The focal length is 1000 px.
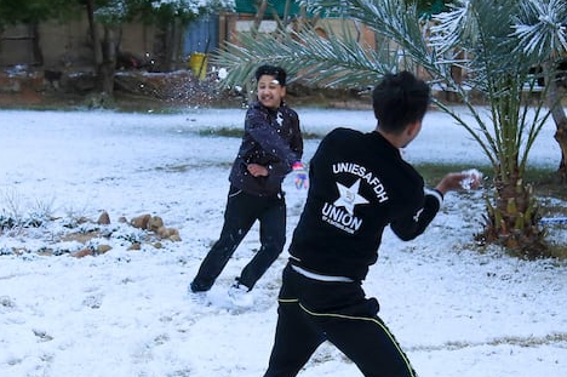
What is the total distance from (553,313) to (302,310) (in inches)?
138

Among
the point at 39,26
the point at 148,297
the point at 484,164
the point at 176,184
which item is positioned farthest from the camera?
the point at 39,26

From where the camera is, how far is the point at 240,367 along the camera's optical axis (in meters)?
5.49

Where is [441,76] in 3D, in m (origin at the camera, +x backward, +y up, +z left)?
(-8.18, 0.91, -1.29)

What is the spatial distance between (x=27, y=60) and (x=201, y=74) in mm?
5669

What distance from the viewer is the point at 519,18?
25.1ft

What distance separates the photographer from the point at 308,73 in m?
8.26

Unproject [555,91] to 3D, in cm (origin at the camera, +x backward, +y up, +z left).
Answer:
(-947, 91, -257)

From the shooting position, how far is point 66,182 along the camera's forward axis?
11.6 meters

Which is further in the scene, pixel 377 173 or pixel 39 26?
pixel 39 26

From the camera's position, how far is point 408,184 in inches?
140

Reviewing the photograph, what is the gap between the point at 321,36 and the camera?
8.30m

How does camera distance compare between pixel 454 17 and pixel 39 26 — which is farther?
pixel 39 26

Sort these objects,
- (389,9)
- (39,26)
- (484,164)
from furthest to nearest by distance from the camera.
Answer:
(39,26)
(484,164)
(389,9)

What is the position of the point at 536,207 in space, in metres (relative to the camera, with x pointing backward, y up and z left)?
(-8.43, -0.16, -2.13)

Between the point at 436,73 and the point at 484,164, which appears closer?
the point at 436,73

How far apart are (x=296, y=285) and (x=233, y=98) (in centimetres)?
2429

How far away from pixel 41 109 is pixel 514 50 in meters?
17.2

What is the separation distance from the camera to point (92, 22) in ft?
82.2

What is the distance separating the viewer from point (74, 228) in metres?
8.81

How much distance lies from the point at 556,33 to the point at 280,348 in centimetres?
417

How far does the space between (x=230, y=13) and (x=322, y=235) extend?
27.4 m

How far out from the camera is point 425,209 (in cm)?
365
